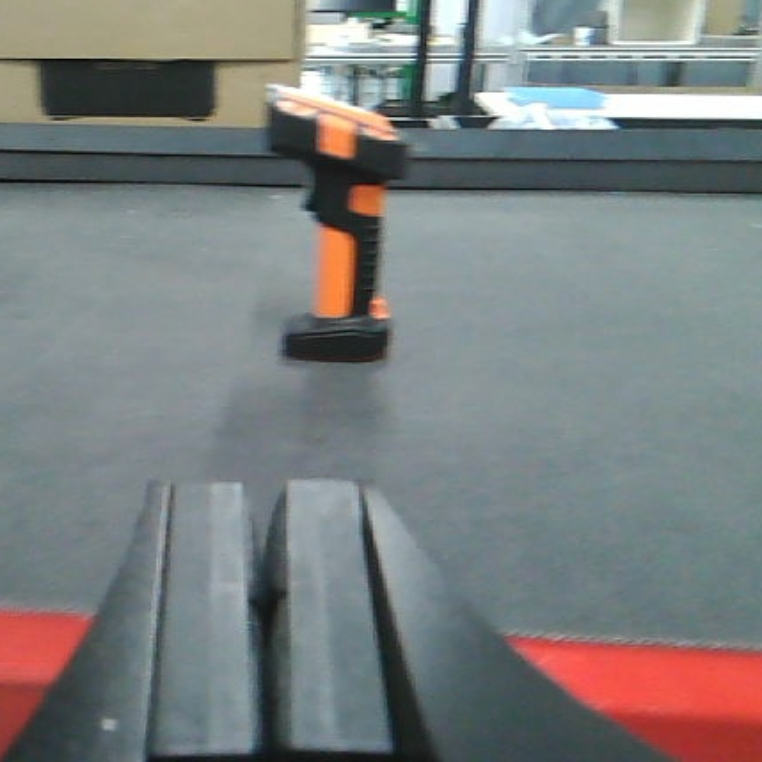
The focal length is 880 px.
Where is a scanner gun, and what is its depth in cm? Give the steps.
Pixel: (340, 224)
Edge pixels: (336, 102), (336, 361)
Apparent size = 361 - 102 = 259 px
Real size ≈ 17.0 cm
Depth = focal length * real size / apparent size = 880 * 17.0 / 259 = 57.8 cm
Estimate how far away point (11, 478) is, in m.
0.460
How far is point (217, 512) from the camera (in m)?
0.103
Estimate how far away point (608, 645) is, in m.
0.319
